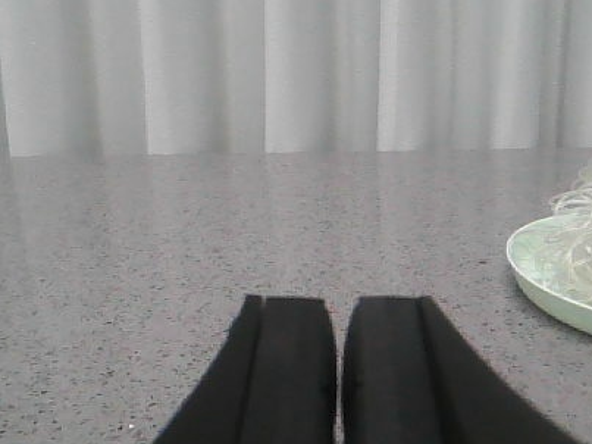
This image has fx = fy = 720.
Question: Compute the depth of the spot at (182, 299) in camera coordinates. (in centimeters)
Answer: The spot at (182, 299) has a depth from the camera of 44.1 cm.

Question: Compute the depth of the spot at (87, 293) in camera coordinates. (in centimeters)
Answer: The spot at (87, 293) has a depth from the camera of 45.7 cm.

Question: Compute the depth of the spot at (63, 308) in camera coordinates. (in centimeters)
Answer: The spot at (63, 308) has a depth from the camera of 43.7 cm.

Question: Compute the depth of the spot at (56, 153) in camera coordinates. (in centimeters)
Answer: The spot at (56, 153) has a depth from the camera of 83.8 cm.

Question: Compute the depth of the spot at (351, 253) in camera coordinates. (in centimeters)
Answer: The spot at (351, 253) has a depth from the camera of 50.0 cm.

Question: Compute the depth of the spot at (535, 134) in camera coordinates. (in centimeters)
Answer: The spot at (535, 134) has a depth from the camera of 79.4 cm.

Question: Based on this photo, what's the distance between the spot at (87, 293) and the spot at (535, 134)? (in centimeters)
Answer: The vector from the spot at (87, 293) to the spot at (535, 134) has a length of 54.0 cm.

